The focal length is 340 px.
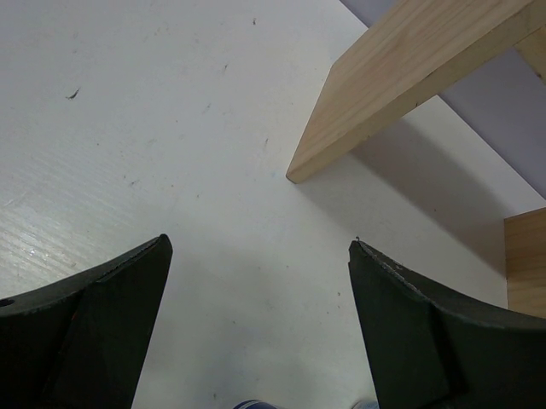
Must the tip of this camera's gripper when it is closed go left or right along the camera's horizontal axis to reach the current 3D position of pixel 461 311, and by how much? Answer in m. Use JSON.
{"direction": "right", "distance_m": 0.047}

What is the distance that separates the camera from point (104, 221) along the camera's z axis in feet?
0.756

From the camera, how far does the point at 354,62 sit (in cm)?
35.1

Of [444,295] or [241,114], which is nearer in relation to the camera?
[444,295]

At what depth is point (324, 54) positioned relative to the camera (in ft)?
1.397

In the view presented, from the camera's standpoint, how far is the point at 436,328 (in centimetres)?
7.1

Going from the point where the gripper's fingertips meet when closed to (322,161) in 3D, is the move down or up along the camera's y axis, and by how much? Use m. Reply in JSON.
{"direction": "up", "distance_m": 0.057}

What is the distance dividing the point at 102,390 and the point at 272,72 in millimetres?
341

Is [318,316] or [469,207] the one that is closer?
[318,316]

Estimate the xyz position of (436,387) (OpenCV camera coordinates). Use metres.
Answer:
(0.035, 0.039, 0.071)

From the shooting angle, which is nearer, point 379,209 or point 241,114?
point 241,114

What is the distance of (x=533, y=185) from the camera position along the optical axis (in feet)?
2.098

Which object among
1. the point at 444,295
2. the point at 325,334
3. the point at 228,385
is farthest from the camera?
the point at 325,334

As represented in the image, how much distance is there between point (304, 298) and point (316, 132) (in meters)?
0.156

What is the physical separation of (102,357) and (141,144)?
200 mm

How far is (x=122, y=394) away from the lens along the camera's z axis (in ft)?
0.342

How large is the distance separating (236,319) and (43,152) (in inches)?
7.10

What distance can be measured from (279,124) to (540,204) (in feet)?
1.928

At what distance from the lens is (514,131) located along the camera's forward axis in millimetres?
564

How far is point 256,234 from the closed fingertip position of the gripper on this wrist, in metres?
0.140

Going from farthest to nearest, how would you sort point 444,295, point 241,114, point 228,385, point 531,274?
1. point 531,274
2. point 241,114
3. point 228,385
4. point 444,295

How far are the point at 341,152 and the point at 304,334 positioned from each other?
0.513 feet

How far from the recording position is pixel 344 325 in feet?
1.006

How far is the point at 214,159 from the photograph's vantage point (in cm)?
29.2

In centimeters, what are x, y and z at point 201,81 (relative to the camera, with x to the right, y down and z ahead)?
(-6.6, -11.8, 31.2)

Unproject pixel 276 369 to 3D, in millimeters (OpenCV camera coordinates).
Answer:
(4, 128, 260)

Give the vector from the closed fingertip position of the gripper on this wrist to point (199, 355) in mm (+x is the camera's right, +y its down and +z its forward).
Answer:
(-45, 88, 85)
